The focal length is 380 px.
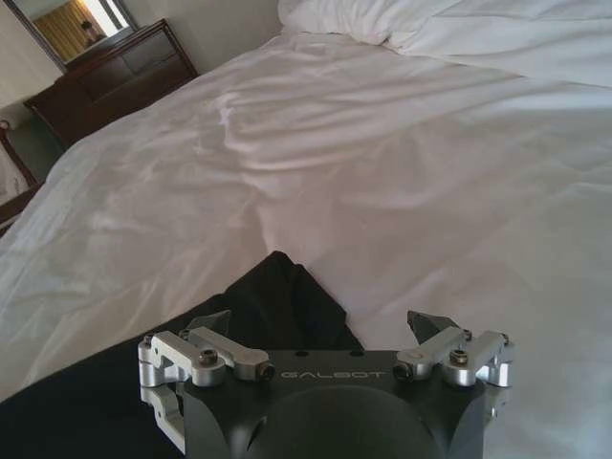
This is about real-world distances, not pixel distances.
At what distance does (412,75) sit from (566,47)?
22.7cm

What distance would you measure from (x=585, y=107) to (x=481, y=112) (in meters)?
0.086

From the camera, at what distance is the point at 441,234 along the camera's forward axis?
0.949 ft

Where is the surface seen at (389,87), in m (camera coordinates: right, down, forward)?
(0.127, -0.212, 0.544)

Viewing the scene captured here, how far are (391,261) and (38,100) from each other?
3215mm

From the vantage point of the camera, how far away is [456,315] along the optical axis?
23.6 centimetres

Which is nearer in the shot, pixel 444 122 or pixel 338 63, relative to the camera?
pixel 444 122

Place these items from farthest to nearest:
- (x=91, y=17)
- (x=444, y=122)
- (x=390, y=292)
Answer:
(x=91, y=17) > (x=444, y=122) > (x=390, y=292)

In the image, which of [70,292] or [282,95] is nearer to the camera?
[70,292]

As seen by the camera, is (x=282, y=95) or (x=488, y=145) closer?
(x=488, y=145)

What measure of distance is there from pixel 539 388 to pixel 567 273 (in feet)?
0.244

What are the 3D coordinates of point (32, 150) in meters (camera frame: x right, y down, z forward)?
(-1.962, -0.598, 2.694)

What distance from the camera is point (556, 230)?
0.241m

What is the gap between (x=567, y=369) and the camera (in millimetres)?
183

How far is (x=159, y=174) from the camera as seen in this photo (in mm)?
699

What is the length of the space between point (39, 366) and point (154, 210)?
0.270m

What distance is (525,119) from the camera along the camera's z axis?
33.7 cm

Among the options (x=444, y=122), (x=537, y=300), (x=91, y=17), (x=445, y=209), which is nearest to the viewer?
(x=537, y=300)

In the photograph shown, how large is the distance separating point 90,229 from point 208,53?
9.829 ft

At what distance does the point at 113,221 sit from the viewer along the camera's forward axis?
0.626 m

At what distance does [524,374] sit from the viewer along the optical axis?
19.0 centimetres

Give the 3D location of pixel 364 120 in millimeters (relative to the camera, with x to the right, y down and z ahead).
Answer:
(84, -151, 500)

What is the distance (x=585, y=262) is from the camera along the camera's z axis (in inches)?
8.57
